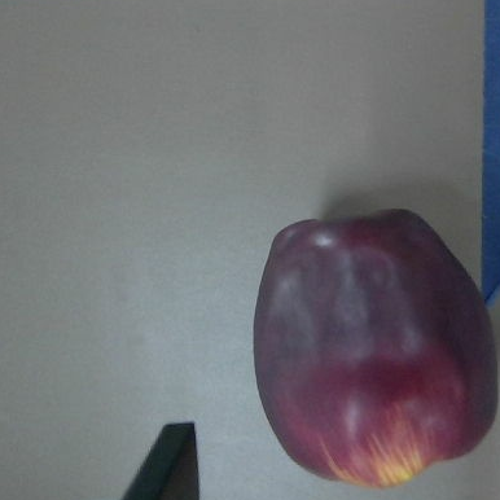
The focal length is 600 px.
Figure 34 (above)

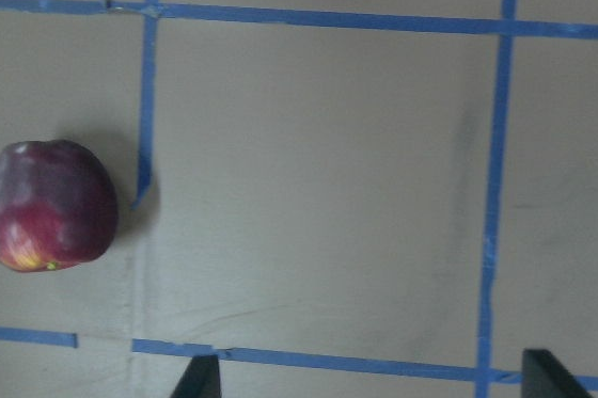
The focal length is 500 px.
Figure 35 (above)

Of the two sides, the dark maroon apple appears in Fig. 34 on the right.
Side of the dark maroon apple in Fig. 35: left.
